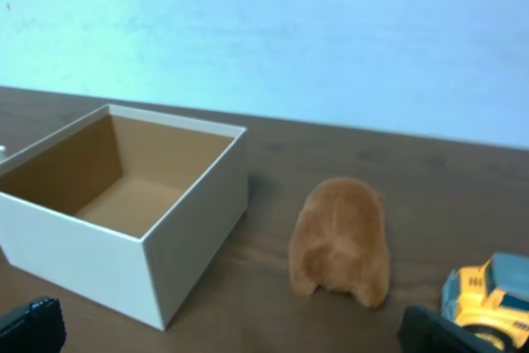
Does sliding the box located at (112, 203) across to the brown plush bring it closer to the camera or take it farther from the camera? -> closer
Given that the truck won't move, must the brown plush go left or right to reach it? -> right
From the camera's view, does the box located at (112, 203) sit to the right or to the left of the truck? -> left
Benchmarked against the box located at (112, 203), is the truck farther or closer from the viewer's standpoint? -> closer
